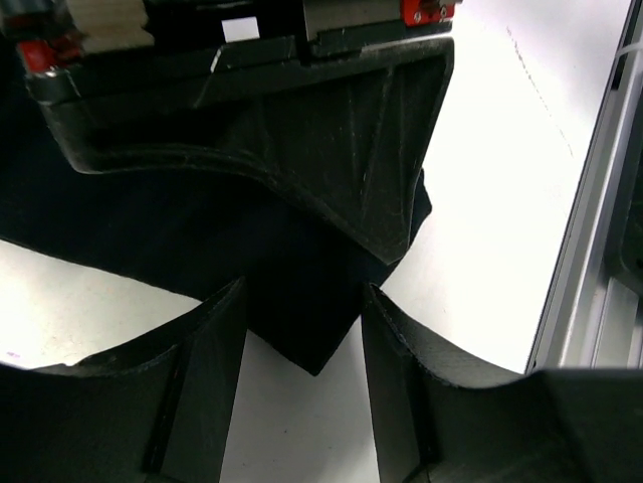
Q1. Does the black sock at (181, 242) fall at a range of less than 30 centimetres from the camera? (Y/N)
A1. Y.

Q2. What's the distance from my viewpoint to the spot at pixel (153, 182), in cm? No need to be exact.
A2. Its depth is about 15 centimetres.

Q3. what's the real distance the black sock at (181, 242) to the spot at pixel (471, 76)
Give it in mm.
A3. roughly 201 millimetres

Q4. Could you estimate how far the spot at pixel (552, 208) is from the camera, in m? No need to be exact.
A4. Roughly 0.23 metres from the viewpoint.

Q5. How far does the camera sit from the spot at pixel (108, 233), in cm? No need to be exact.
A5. I'd say 15 centimetres.

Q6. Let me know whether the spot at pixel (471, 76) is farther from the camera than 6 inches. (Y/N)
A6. Y.

